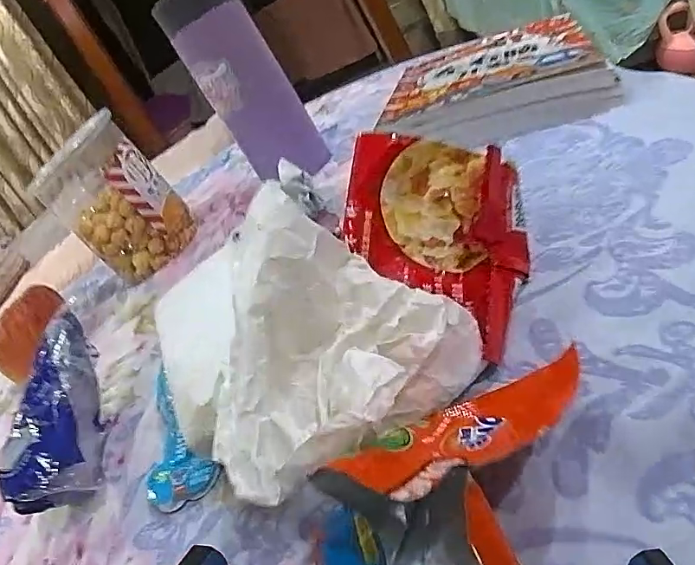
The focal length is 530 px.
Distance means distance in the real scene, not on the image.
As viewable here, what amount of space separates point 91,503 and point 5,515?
12.4 centimetres

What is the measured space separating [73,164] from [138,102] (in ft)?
8.53

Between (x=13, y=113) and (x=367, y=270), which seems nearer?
(x=367, y=270)

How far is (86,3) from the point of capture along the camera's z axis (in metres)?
2.92

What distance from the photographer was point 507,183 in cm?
18.1

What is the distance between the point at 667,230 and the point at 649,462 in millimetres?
98

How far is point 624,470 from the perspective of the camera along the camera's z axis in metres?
0.11

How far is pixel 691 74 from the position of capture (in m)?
1.45

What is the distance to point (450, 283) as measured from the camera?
174 mm

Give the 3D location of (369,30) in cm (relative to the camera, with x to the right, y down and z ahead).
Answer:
(9.0, -176.8, 343.0)

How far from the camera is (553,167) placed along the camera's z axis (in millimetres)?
261

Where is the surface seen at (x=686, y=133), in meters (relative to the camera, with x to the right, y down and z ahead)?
(0.168, -0.087, 0.229)

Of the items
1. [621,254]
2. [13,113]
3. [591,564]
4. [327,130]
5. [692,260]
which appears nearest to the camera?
[591,564]

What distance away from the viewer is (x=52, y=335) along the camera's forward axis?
0.851 ft

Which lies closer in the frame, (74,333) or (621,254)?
(621,254)

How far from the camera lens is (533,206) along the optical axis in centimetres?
23.6

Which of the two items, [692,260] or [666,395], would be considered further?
[692,260]

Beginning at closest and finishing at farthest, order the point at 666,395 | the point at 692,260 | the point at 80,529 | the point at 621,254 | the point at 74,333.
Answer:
the point at 666,395 → the point at 692,260 → the point at 621,254 → the point at 80,529 → the point at 74,333

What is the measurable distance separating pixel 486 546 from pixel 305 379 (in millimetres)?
57

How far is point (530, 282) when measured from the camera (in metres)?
0.19

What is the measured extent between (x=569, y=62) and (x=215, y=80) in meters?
0.26

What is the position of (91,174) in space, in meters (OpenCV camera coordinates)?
(-0.223, -0.103, 0.423)
